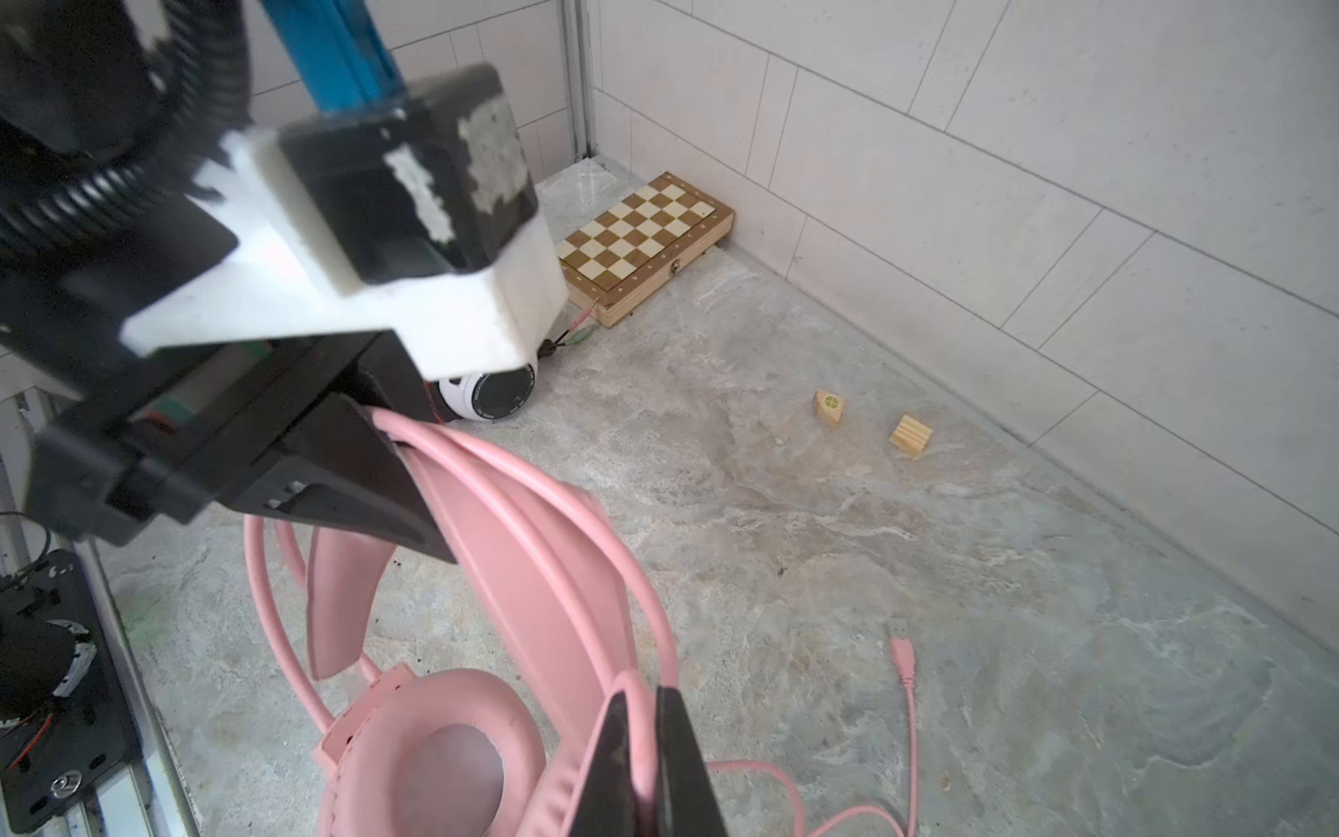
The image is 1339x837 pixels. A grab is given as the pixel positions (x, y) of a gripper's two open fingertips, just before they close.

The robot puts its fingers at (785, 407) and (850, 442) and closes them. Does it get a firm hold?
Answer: No

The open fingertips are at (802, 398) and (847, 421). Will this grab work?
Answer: Yes

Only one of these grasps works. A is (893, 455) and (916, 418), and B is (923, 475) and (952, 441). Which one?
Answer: A

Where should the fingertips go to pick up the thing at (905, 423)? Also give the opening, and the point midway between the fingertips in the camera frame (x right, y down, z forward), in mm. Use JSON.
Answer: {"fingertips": [[884, 423], [930, 453]], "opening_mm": 51, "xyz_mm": [271, -11, 485]}

